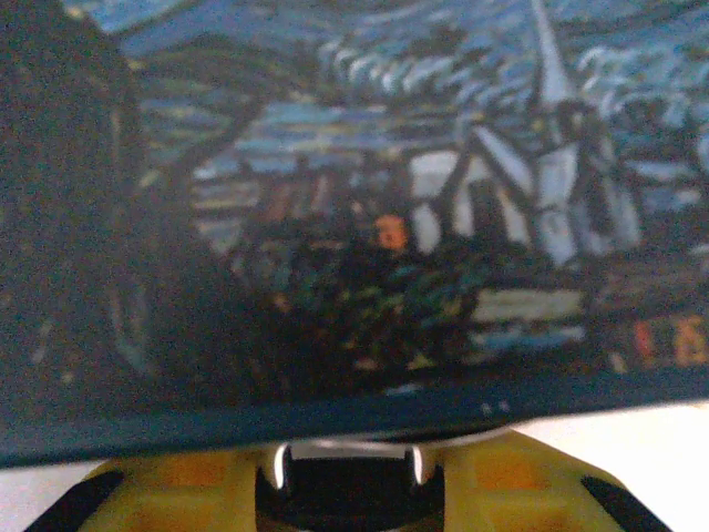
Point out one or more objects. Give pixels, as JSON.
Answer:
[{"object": "blue tin", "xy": [355, 221]}, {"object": "padlock", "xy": [349, 500]}]

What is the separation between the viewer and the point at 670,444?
0.104 m

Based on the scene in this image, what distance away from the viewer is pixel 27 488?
97mm
